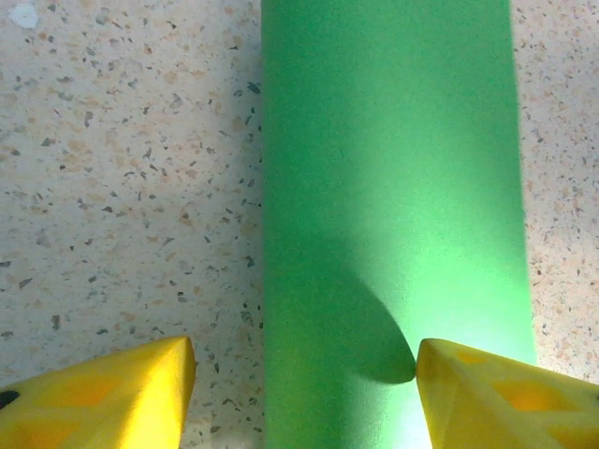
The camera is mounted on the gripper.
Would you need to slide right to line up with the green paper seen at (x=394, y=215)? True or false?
True
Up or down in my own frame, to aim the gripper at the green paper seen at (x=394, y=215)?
up
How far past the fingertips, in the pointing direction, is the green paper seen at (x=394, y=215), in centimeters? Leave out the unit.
1.9
